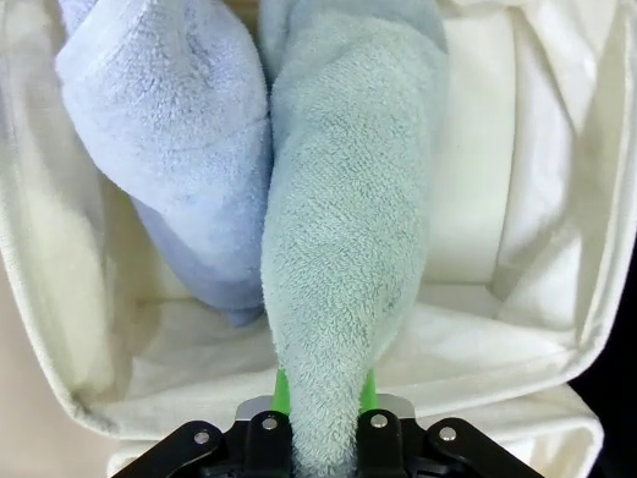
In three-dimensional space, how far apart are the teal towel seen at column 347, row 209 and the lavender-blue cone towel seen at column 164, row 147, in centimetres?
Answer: Somewhere around 7.8 cm.
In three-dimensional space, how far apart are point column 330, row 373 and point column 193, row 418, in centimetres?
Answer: Somewhere around 11.6 cm.
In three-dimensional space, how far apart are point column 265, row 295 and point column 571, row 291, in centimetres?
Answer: Somewhere around 18.6 cm.
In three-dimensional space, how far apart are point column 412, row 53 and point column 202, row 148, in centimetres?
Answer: Somewhere around 9.3 cm.
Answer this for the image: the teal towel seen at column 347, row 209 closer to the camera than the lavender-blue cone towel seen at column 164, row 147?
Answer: Yes
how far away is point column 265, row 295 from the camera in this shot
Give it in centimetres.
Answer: The camera is 13.1 cm from point column 265, row 295.
